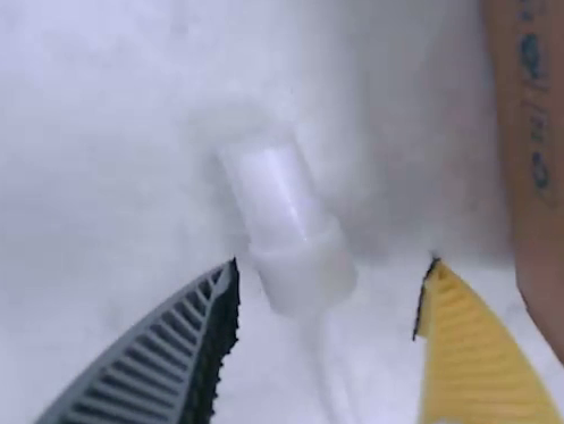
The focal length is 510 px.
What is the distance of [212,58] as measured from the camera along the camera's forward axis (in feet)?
0.39

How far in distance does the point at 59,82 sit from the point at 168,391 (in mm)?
76

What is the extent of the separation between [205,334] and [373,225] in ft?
0.17

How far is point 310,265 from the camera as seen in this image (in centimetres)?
12.9

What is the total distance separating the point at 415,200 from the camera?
13.0cm

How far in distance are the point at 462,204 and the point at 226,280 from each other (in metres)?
0.06

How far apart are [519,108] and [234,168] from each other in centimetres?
6.5

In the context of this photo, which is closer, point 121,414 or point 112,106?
point 121,414

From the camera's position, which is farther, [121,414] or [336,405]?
[336,405]

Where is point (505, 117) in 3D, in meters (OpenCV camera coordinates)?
(0.050, -0.021, 0.115)

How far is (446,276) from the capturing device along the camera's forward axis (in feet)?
0.41

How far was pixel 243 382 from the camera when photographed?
152 mm

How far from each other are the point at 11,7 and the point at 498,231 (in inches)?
5.06

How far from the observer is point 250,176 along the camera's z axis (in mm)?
124

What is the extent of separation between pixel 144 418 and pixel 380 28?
0.09 m

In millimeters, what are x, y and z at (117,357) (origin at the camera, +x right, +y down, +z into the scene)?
(-31, 27, 96)

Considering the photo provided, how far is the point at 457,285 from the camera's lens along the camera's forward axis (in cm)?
11.8

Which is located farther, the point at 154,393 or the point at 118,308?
the point at 118,308

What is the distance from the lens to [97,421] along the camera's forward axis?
0.08 m

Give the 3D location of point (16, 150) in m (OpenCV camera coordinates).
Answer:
(-0.066, -0.015, 0.127)

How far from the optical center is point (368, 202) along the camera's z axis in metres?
0.13
